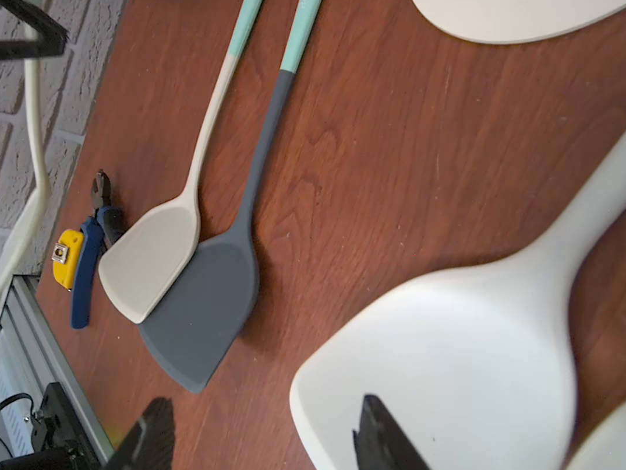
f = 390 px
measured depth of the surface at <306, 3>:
257 millimeters.
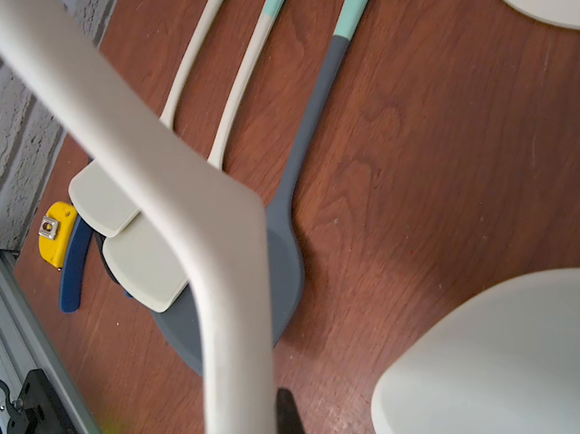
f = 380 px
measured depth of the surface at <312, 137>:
235 millimeters.
